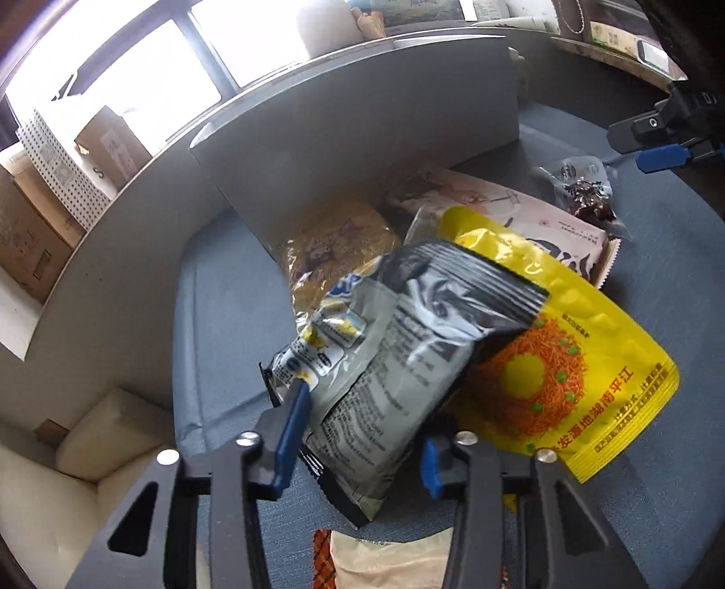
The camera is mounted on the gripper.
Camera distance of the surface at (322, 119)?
15.2 cm

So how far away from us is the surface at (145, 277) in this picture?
34.8 cm

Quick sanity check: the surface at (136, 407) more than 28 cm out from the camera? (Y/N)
Y

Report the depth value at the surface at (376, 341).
9.6 cm

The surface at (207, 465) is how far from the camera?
6.6 cm

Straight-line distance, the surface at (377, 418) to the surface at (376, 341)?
2.6 cm

